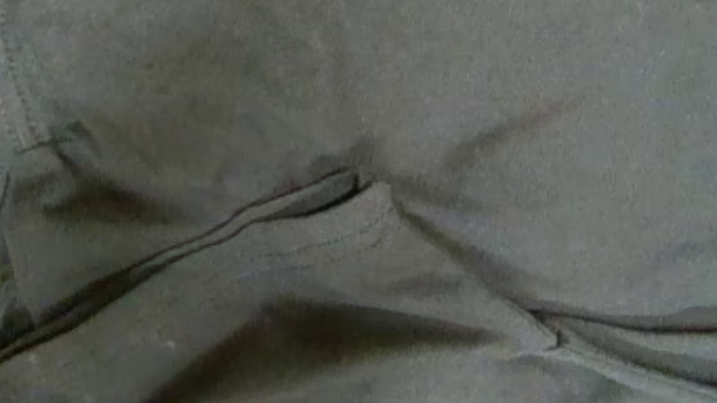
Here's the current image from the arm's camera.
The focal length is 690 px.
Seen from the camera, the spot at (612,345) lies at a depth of 0.26 meters.
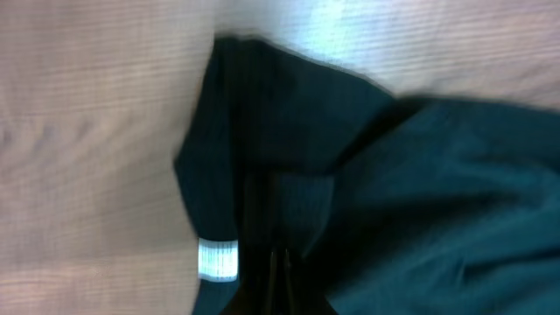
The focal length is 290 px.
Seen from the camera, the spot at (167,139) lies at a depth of 0.22 meters.
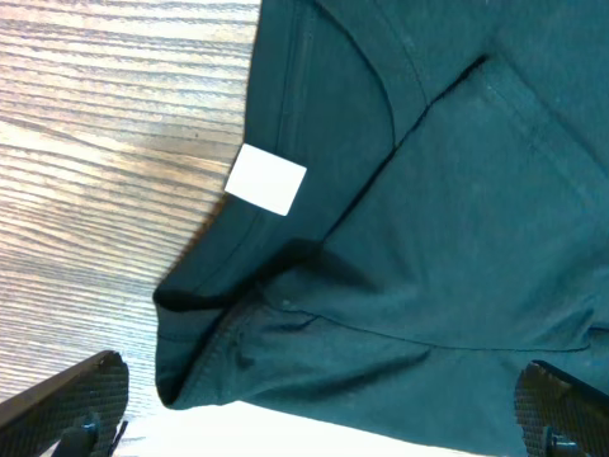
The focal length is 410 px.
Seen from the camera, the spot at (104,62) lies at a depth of 0.20 meters.
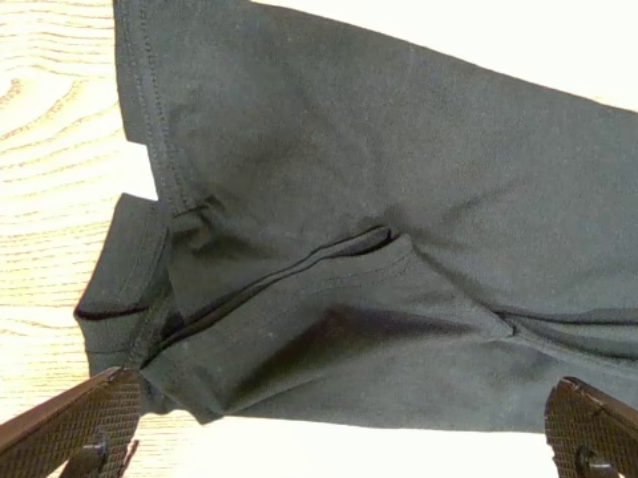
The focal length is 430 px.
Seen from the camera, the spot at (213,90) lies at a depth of 0.23 meters.
